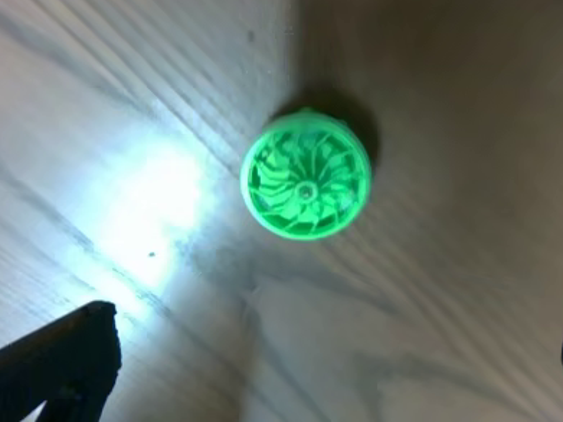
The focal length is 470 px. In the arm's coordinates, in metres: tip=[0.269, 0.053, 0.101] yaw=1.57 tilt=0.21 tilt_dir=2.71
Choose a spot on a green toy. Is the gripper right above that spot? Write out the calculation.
Green toy: pixel (307, 172)
Spot straight below the gripper: (310, 188)
Offset right in the picture: about -0.002 m
Offset up in the picture: about 0.007 m
Picture right, in the arm's axes = (cos(yaw), sin(yaw)) = (cos(1.57), sin(1.57)) = (0.001, 1.000)
Picture up, in the arm's axes = (-sin(yaw), cos(yaw)) = (-1.000, 0.001)
Move = offset right * picture right + offset up * picture up = -0.002 * (0.001, 1.000) + 0.007 * (-1.000, 0.001) = (-0.007, -0.002) m
Goal = tip + move = (0.269, 0.053) + (-0.007, -0.002) = (0.262, 0.051) m
Distance to move = sqrt((-0.007)^2 + (-0.002)^2) = 0.007 m
Lined up (within 0.02 m)? 0.007 < 0.02, so yes
